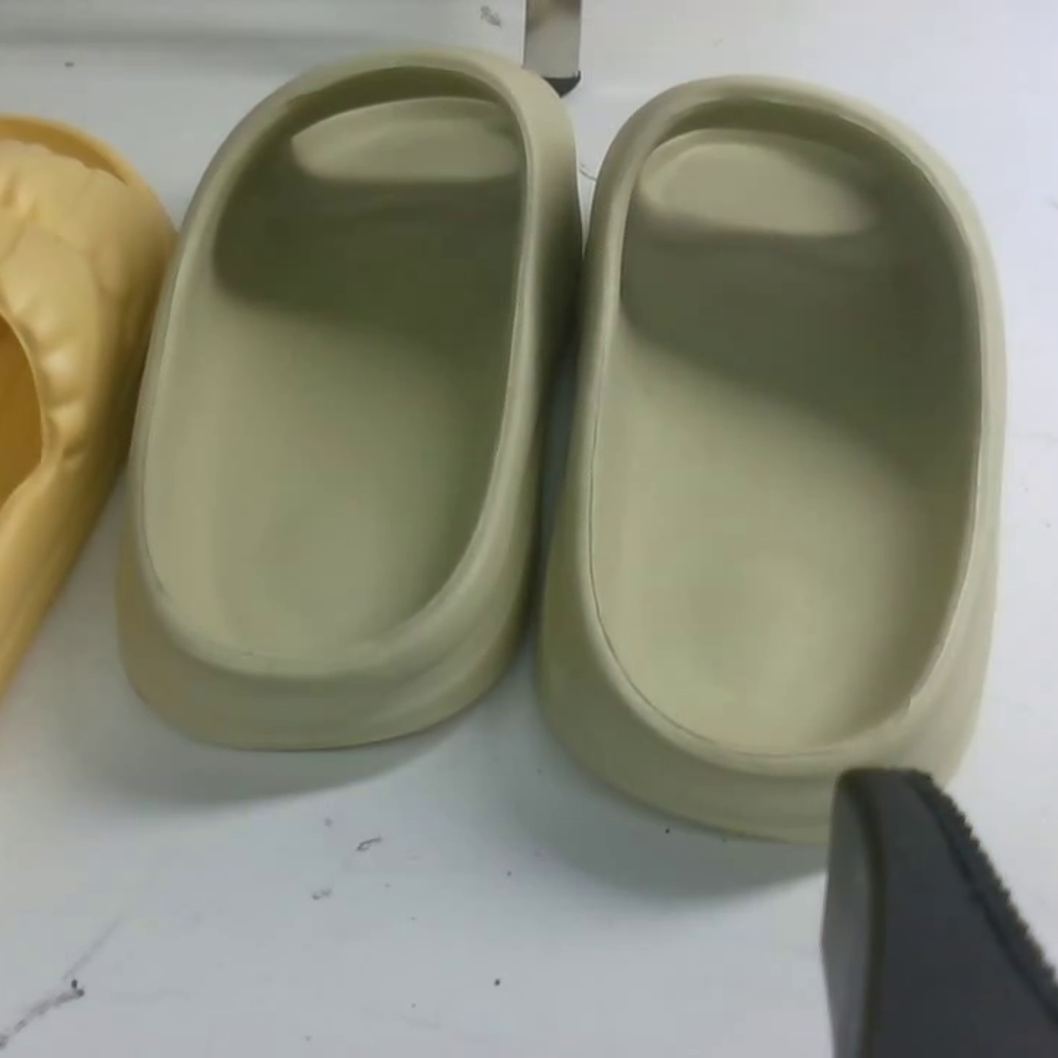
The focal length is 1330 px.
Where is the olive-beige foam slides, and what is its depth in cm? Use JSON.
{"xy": [346, 472], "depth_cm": 31.7}
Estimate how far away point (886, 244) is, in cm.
32.4
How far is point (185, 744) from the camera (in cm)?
30.1
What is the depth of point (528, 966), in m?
0.26
